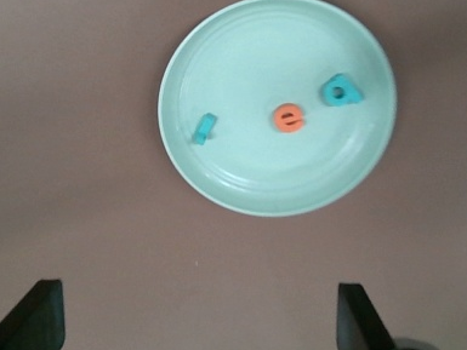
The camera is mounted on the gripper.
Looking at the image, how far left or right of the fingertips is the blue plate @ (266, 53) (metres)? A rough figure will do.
Right: 0.04 metres.
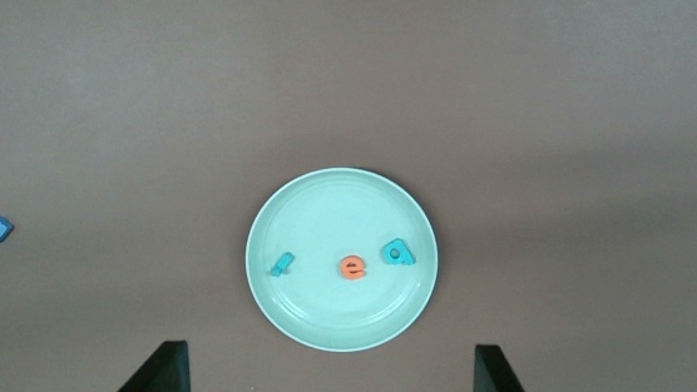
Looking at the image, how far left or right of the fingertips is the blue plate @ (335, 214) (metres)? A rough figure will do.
Left: 0.02 metres.
